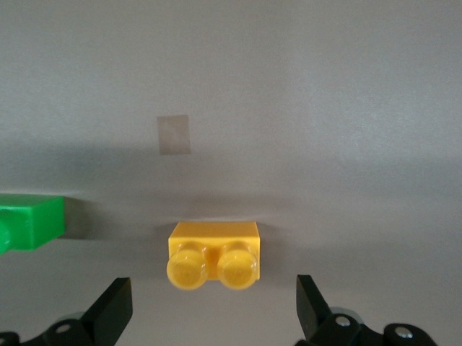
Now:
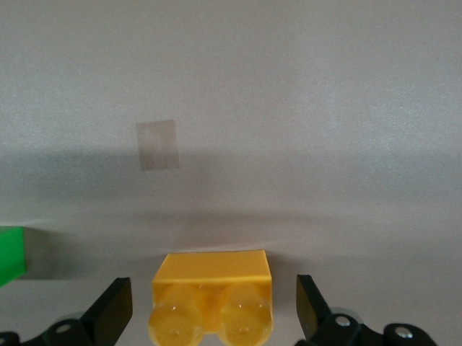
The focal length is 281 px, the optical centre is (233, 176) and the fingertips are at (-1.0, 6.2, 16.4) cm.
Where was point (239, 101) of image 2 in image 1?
[240, 102]
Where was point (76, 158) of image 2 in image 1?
[108, 143]
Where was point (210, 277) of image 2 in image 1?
[213, 238]
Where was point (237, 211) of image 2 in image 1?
[235, 190]
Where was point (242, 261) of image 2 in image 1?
[237, 228]
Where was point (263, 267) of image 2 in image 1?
[254, 232]
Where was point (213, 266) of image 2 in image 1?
[215, 231]
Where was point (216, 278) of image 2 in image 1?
[218, 238]
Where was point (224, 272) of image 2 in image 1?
[223, 234]
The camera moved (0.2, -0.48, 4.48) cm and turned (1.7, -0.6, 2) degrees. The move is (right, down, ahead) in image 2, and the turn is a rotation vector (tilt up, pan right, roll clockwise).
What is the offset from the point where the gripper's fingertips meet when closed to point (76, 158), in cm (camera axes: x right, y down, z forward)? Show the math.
Match in image 1: (108, 143)
Lens distortion: small
With the camera's turn undone = (108, 143) rotated by (-1.7, 0.6, -2) degrees = (111, 156)
Disparity in x = 111 - 76 = 35 px
Pixels from centre = 111 - 233 = -122 px
Depth = (focal length * move right - pixels from centre * move ahead) / disparity = (281 * 0.2 - (-122) * 4.48) / 35 = (56.2 - (-546.56)) / 35 = 602.76 / 35 = 17.2 cm
Right of the camera = (x - centre x) * depth / focal length = (76 - 233) * 17.2 / 281 = -9.6 cm
Down from the camera = (y - centre y) * depth / focal length = (158 - 176) * 17.2 / 281 = -1.1 cm
From the fingertips = (right, down, depth) - fingertips = (-9.6, -1.1, 17.2) - (-1.0, 6.2, 16.4) = (-8.6, -7.3, 0.8) cm
Between the fingers? no
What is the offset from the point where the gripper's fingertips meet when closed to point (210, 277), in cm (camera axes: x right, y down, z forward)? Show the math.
Match in image 1: (213, 238)
Lens distortion: small
With the camera's turn undone = (213, 238) rotated by (-1.7, 0.6, -2) degrees = (218, 247)
Disparity in y = 247 - 277 = -30 px
Pixels from centre = 247 - 176 = 71 px
Depth = (focal length * move down - pixels from centre * move ahead) / disparity = (281 * (-0.48) - 71 * 4.48) / (-30) = (-134.88 - 318.08) / (-30) = -452.96 / (-30) = 15.1 cm
Right of the camera = (x - centre x) * depth / focal length = (210 - 233) * 15.1 / 281 = -1.2 cm
Down from the camera = (y - centre y) * depth / focal length = (277 - 176) * 15.1 / 281 = 5.4 cm
From the fingertips = (right, down, depth) - fingertips = (-1.2, 5.4, 15.1) - (-1.0, 6.2, 16.4) = (-0.2, -0.8, -1.3) cm
Between the fingers? yes
